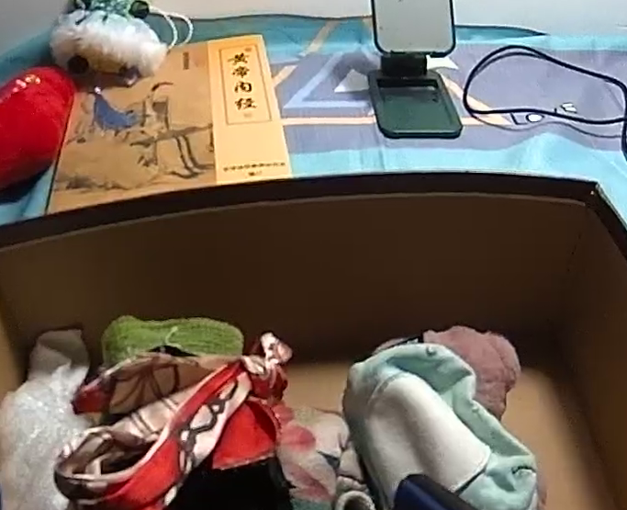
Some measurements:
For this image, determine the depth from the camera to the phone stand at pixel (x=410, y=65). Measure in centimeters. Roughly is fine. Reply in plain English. The distance between the lens and the phone stand at pixel (x=410, y=65) is 60 cm.
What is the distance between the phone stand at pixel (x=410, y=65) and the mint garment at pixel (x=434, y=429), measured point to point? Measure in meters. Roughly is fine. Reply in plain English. In the real scene, the phone stand at pixel (x=410, y=65) and the mint garment at pixel (x=434, y=429) are separated by 0.41 m, point to point.
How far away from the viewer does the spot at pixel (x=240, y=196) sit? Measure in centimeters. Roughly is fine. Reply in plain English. Along the camera's viewing axis, the spot at pixel (x=240, y=196) is 32 cm out.
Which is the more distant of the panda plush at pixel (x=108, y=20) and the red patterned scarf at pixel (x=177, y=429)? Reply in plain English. Given the panda plush at pixel (x=108, y=20) and the red patterned scarf at pixel (x=177, y=429), the farther one from the lens is the panda plush.
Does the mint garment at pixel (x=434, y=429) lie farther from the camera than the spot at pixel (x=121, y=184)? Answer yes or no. No
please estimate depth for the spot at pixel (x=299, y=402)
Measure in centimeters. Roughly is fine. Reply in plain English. From the lens, the spot at pixel (x=299, y=402) is about 36 cm away.
